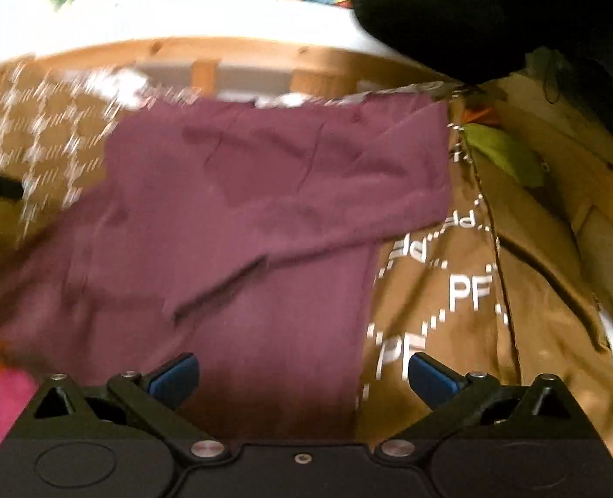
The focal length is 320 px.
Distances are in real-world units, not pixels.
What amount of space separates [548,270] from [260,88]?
0.545 metres

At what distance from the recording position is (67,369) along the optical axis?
0.557ft

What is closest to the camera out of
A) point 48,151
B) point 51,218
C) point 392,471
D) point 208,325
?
point 392,471

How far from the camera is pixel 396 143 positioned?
1.020 feet

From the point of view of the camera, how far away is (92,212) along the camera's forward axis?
0.292m

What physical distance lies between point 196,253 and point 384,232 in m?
0.161

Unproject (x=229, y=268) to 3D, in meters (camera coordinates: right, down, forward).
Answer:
(-0.062, 0.015, 0.256)

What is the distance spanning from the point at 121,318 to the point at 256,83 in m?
0.499

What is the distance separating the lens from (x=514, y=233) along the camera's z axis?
0.263 m

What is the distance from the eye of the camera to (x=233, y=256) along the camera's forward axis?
266 millimetres

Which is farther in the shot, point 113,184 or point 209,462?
point 113,184

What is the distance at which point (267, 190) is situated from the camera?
1.104 ft

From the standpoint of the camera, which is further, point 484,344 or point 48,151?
point 48,151

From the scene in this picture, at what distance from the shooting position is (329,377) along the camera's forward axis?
17.9 centimetres

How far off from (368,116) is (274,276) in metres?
0.249

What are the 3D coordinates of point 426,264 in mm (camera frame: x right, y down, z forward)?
(95, 11, 246)

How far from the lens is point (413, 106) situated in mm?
364
